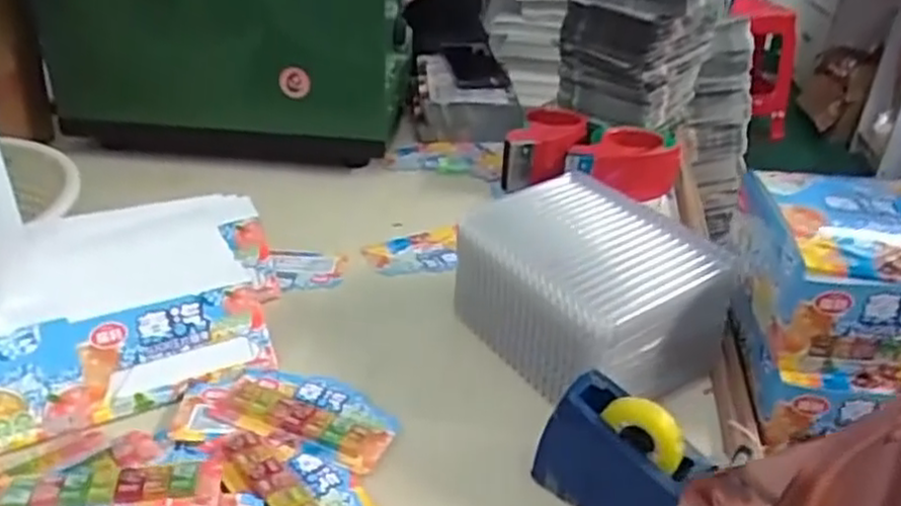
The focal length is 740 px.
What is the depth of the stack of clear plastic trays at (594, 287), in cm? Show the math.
Opposite edges: (455, 282), (734, 282)
Actual size ≈ 24.9 cm
Size in the image = 734 - 455 = 279 px
Depth = focal length · actual size / size in the image = 740 · 24.9 / 279 = 66.0 cm
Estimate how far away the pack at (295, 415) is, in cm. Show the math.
Opposite edges: (211, 392), (380, 459)
Actual size ≈ 14.6 cm
Size in the image = √((380 - 211)² + (459 - 392)²) = 182 px
Depth = focal length · actual size / size in the image = 740 · 14.6 / 182 = 59.4 cm
